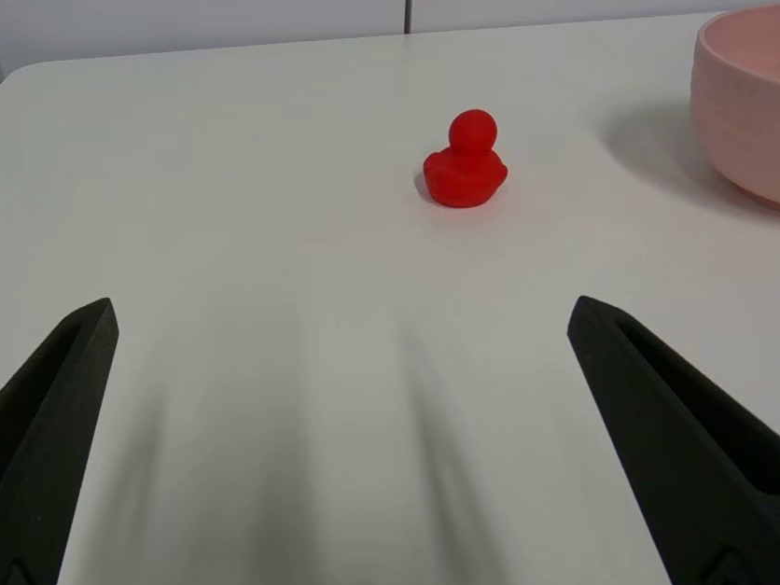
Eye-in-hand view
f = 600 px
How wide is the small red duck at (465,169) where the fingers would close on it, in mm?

34 millimetres

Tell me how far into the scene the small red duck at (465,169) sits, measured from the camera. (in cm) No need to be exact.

32 centimetres

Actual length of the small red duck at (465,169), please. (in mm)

48 millimetres

